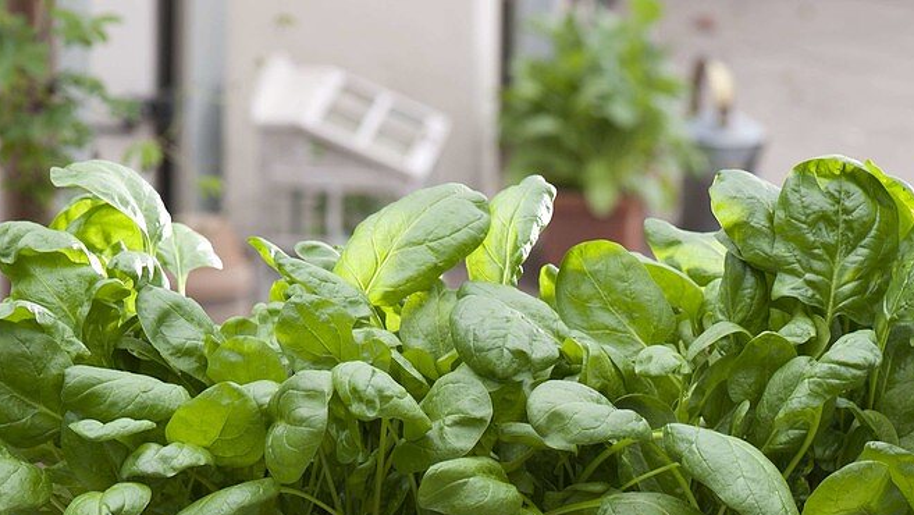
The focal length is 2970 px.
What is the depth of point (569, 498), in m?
1.50
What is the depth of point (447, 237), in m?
1.53
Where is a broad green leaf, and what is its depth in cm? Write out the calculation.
Pixel: (835, 238)
Opposite edges: (831, 156), (832, 320)
Span in the image = √((832 - 831)² + (320 - 156)²) = 164 px
Real span ≈ 8.3 cm
Depth = focal length × real span / span in the image = 2970 × 8.3 / 164 = 150.3 cm
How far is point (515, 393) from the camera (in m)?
1.48
